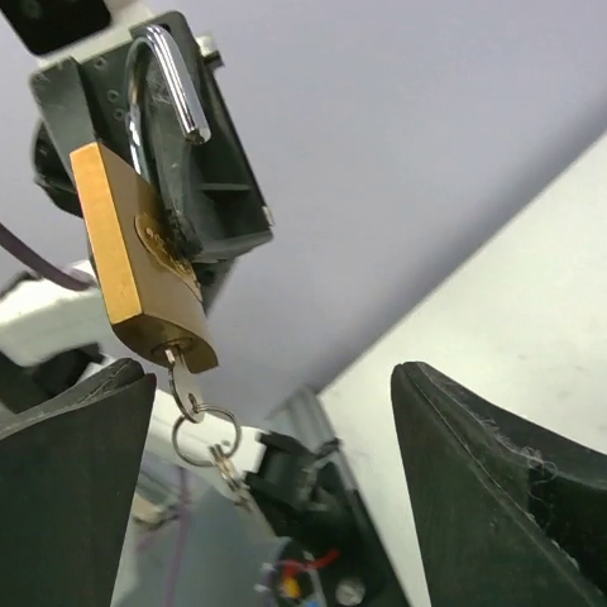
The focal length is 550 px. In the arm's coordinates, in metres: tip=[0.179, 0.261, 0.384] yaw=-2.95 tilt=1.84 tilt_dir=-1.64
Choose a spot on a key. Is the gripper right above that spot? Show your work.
Key: at (183, 381)
Going straight down, the gripper lands at: (269, 369)
Error right in the picture ~ -0.025 m
Error up in the picture ~ 0.008 m, after correcting for the viewing angle (in raw pixels, the point is below the landing spot)
Picture right, in the arm's axes = (cos(yaw), sin(yaw)) = (cos(-2.95), sin(-2.95)) = (-0.982, -0.190)
Picture up, in the arm's axes = (-sin(yaw), cos(yaw)) = (0.190, -0.982)
Move = error right * picture right + error up * picture up = -0.025 * (-0.982, -0.190) + 0.008 * (0.190, -0.982) = (0.026, -0.003) m
New position = tip + move = (0.179, 0.261) + (0.026, -0.003) = (0.205, 0.258) m
Distance to move = sqrt(0.026**2 + (-0.003)**2) = 0.026 m
Lined up (within 0.02 m)? 0.026 >= 0.02, so no
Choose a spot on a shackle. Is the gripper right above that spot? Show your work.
Shackle: at (178, 82)
Going straight down, the gripper lands at: (269, 369)
Error right in the picture ~ 0.016 m, after correcting for the viewing angle (in raw pixels, the point is left of the landing spot)
Error up in the picture ~ 0.098 m
Picture right, in the arm's axes = (cos(yaw), sin(yaw)) = (cos(-2.95), sin(-2.95)) = (-0.982, -0.190)
Picture up, in the arm's axes = (-sin(yaw), cos(yaw)) = (0.190, -0.982)
Move = error right * picture right + error up * picture up = 0.016 * (-0.982, -0.190) + 0.098 * (0.190, -0.982) = (0.003, -0.099) m
New position = tip + move = (0.179, 0.261) + (0.003, -0.099) = (0.182, 0.162) m
Distance to move = sqrt(0.003**2 + (-0.099)**2) = 0.099 m
Lined up (within 0.02 m)? 0.099 >= 0.02, so no
